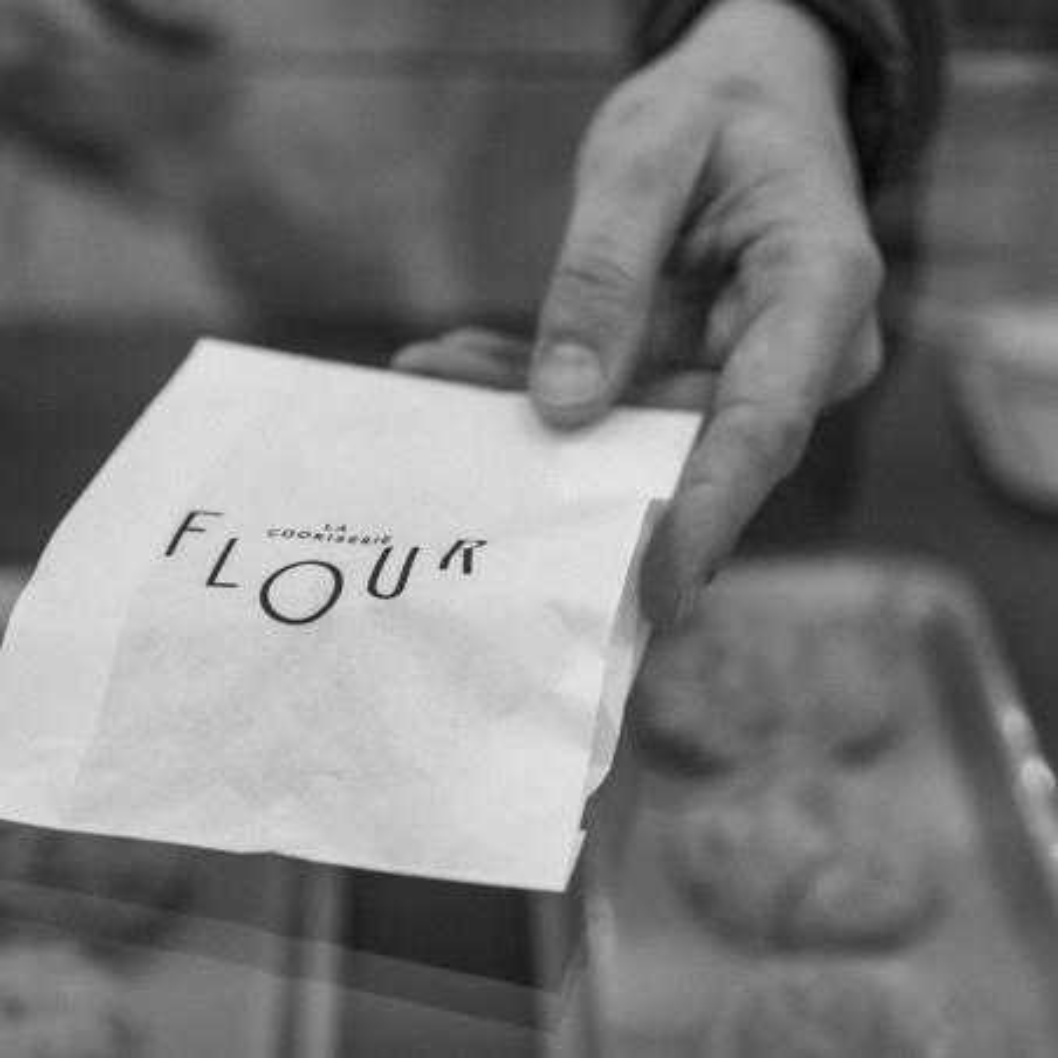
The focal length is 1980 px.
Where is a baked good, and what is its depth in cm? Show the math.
Location: (808, 869)
Edge pixels: (677, 848), (944, 892)
Size in pixels = √((944 - 677)² + (892 - 848)²) = 271 px
True size ≈ 9.5 cm
Distance from the camera = focal length × true size / size in pixels = 1980 × 9.5 / 271 = 69.4 cm
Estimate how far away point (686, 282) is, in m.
0.47
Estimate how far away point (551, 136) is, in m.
0.62
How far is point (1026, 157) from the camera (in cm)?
72.8
